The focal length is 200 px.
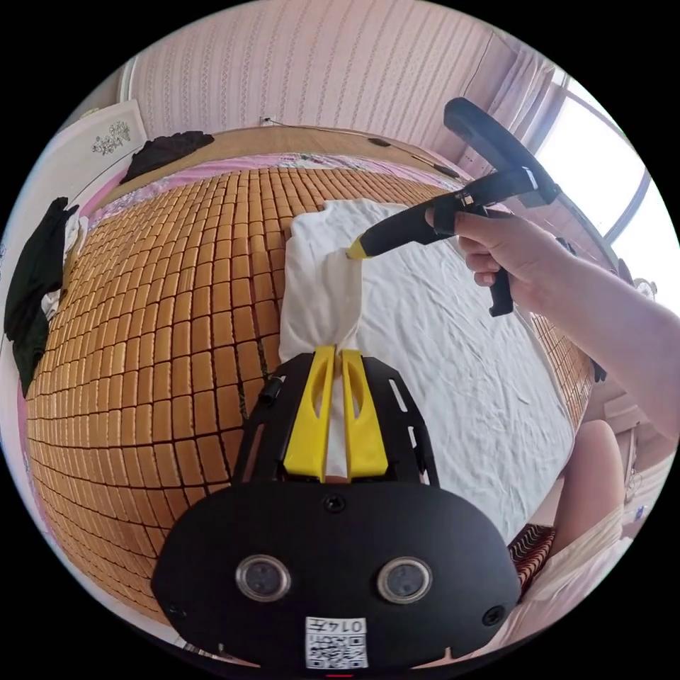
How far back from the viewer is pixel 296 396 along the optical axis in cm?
8.5

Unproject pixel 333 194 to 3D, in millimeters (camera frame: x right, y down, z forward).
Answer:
(-16, -296, 320)

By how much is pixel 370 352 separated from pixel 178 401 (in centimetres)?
19.0

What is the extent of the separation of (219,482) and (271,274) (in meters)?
0.21

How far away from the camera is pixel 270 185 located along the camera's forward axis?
30.9 centimetres

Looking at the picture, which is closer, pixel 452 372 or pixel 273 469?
pixel 273 469

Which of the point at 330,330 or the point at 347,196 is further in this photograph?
the point at 347,196

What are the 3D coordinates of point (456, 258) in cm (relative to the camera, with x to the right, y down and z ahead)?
(21.7, -16.7, 31.8)

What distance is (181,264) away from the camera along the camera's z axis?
0.20 metres

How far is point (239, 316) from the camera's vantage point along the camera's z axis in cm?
18.4

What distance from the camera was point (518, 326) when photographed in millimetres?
287

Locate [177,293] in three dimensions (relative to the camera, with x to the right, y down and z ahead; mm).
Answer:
(-191, -63, 181)

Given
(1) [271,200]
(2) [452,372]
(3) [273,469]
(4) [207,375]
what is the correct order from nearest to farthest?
(3) [273,469] → (4) [207,375] → (2) [452,372] → (1) [271,200]

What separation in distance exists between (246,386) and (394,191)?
508 millimetres

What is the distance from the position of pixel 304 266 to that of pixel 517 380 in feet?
1.13

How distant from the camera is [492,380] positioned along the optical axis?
22.4 centimetres

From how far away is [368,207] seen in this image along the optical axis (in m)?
0.31

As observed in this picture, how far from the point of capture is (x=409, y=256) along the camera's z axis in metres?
0.28

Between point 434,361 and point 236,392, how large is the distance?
0.682 feet

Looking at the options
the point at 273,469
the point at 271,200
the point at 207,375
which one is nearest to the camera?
the point at 273,469

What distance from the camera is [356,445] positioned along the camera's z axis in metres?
0.07

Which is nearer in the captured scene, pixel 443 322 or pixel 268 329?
pixel 268 329

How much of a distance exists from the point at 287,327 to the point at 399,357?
0.12 meters
